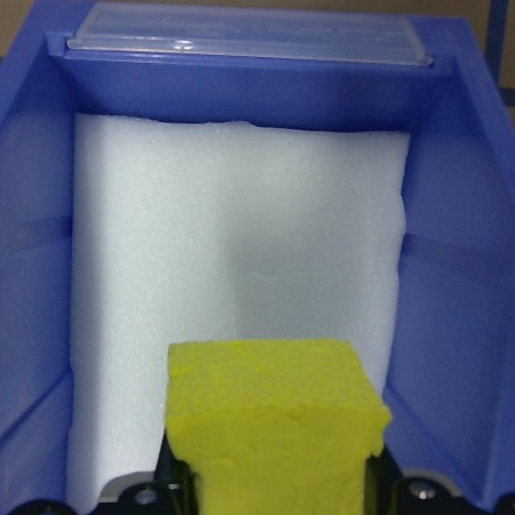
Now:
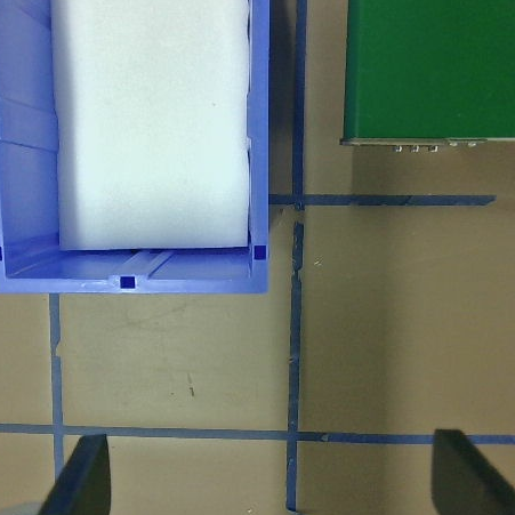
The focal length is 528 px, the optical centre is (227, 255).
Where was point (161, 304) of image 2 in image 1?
out of view
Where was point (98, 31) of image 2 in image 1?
[152, 246]
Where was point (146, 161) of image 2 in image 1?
hidden
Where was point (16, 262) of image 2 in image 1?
out of view
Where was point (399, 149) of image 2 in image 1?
out of view
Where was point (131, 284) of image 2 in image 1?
out of view
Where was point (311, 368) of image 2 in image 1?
out of view
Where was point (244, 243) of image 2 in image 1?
out of view
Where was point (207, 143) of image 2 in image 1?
hidden
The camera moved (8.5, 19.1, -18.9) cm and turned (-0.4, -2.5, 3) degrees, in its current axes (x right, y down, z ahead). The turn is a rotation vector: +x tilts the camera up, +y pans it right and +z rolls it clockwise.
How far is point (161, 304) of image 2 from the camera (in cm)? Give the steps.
In image 1: out of view, so can't triangulate
Depth by eye ≈ 52.7 cm
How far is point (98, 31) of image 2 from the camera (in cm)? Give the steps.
In image 1: (152, 246)
Lens distortion: small
Corrected for the turn = (152, 246) rotated by (0.4, 2.5, -3) degrees = (175, 246)
Shift in y = 246 − 31 = 215 px
Pixels from centre = 246 − 255 = -9 px
Depth = (focal length × move down − pixels from centre × move ahead) ÷ shift = (528 × 19.1 − (-9) × (-18.9)) ÷ 215 = (10084.8 − 170.1) ÷ 215 = 9914.7 ÷ 215 = 46.1 cm
